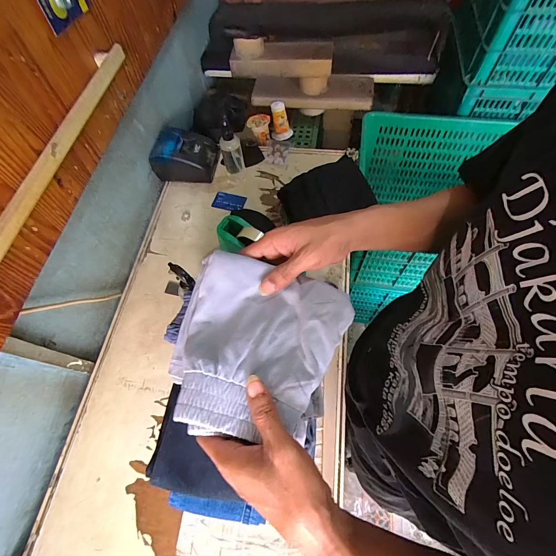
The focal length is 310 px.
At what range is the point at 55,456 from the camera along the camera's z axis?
58.9 cm

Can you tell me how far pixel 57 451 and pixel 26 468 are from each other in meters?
0.058

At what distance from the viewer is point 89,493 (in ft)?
1.765

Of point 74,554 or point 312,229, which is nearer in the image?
point 312,229

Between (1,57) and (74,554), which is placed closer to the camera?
(1,57)

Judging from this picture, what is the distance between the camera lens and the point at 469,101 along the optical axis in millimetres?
883

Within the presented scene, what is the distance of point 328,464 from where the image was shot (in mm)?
563

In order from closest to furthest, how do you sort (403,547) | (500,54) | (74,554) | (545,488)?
(545,488) < (403,547) < (74,554) < (500,54)

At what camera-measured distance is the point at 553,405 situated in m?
0.164

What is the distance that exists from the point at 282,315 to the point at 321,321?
40 mm

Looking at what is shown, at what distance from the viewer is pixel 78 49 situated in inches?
18.72

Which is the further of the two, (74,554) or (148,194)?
(148,194)

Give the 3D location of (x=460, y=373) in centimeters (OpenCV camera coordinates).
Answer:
(13.8, 7.2, 23.6)

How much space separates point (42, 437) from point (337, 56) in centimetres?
124.8

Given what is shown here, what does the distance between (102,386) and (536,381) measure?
669 mm

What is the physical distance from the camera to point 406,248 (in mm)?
391

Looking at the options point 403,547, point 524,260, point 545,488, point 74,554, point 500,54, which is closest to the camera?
point 545,488

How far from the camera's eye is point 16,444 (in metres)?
0.511

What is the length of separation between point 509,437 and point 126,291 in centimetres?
72.0

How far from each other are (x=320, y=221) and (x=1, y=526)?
683mm

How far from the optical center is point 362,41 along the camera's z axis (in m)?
0.971

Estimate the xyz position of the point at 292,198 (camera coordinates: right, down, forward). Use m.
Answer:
(0.035, -0.191, 0.744)

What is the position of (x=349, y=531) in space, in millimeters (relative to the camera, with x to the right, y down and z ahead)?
(54, 191, 237)
